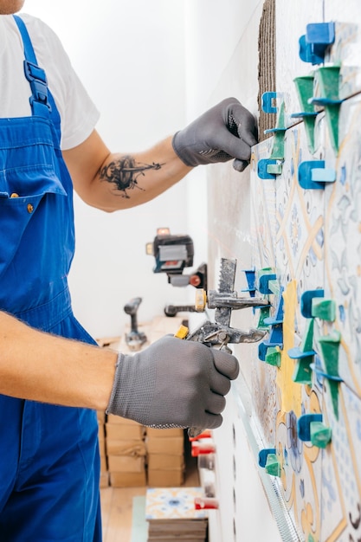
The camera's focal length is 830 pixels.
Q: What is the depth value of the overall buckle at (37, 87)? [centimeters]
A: It's roughly 111.9 centimeters from the lens.
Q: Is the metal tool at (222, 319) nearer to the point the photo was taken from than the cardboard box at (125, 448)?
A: yes
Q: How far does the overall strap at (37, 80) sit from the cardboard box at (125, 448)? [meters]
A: It comes to 1.302 meters.
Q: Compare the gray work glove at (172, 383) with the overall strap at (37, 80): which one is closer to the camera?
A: The gray work glove, by the look of it.
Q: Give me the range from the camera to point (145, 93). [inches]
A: It's roughly 95.1 inches from the lens.
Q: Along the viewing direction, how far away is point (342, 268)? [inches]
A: Somewhere near 27.8 inches.
